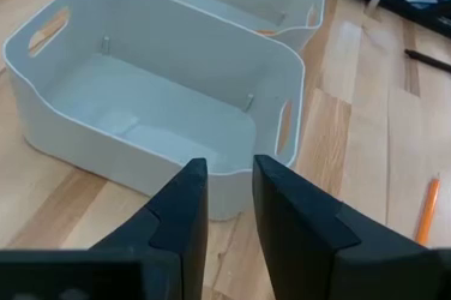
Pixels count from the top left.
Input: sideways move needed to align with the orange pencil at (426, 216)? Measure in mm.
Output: Right by 198mm.
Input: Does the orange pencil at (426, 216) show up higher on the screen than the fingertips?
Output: No.
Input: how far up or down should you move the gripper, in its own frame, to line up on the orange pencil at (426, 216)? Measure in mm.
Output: Down by 155mm.
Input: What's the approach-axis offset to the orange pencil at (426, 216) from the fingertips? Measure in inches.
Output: Approx. 7.7in.
